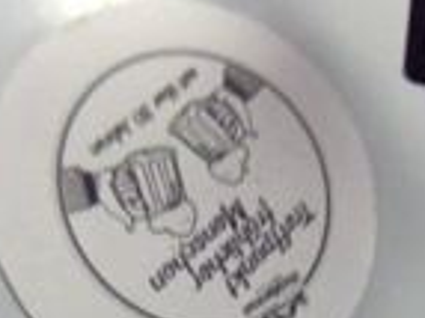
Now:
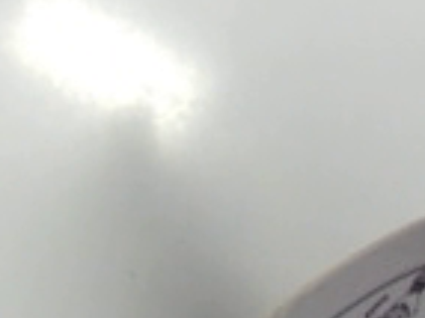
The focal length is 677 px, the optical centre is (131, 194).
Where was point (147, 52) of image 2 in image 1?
[167, 7]
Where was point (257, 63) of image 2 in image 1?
[289, 18]
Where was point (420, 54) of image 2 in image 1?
out of view
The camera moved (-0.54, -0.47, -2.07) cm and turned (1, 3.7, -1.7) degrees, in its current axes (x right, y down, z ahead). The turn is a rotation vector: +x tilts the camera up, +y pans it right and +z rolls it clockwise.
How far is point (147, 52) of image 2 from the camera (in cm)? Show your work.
Same point in image 1: (167, 7)
Lens distortion: too large to triangulate
Depth by eye ≈ 20.7 cm
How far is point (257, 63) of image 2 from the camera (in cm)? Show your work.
Same point in image 1: (289, 18)
Lens distortion: too large to triangulate
Depth by eye ≈ 22.0 cm
